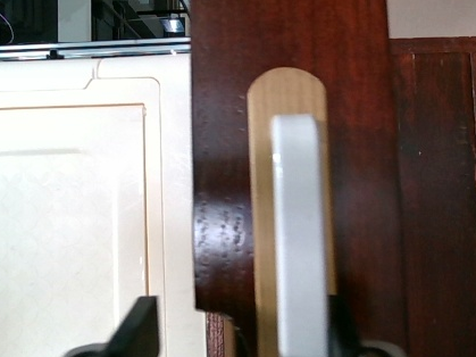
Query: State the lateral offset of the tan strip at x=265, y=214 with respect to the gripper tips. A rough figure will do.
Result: right by 11 mm
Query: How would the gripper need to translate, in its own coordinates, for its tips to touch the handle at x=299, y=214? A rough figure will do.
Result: right by 21 mm / up by 40 mm / back by 31 mm
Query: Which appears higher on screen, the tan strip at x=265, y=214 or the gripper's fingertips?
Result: the tan strip at x=265, y=214
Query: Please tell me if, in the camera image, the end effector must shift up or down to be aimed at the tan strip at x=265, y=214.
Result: up
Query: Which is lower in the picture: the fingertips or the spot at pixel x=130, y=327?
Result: the spot at pixel x=130, y=327
